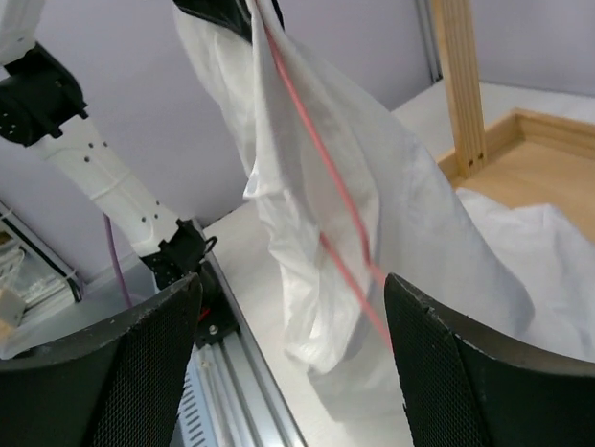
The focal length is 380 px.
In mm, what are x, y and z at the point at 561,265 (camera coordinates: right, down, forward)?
(266, 42, 370)

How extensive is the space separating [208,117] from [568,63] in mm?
711

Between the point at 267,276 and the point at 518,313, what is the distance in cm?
42.4

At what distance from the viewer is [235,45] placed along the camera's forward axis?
22.4 centimetres

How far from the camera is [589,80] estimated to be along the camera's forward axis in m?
0.671

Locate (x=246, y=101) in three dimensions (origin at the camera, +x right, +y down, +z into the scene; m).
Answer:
(-0.031, -0.075, 0.231)

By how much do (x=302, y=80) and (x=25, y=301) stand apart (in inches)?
39.12

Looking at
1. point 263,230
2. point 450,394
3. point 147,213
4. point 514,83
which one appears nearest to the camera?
point 450,394

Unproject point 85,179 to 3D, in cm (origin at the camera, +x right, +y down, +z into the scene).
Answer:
(-26.4, -5.4, 46.7)

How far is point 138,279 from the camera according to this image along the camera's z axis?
2.555 feet

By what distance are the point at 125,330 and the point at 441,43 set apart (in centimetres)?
53.1

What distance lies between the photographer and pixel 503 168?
594 mm

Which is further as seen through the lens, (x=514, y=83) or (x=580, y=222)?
(x=514, y=83)

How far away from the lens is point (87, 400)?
0.227 feet

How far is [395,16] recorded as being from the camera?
0.890 metres

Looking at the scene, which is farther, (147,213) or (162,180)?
(162,180)

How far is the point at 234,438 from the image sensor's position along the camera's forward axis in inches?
16.83

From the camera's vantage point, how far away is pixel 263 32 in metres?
0.180

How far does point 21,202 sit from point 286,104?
757mm

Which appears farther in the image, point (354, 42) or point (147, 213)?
point (354, 42)

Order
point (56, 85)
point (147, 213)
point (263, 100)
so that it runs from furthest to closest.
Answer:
point (147, 213), point (56, 85), point (263, 100)

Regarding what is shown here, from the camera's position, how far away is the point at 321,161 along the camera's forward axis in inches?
8.25

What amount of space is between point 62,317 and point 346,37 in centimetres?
87.1
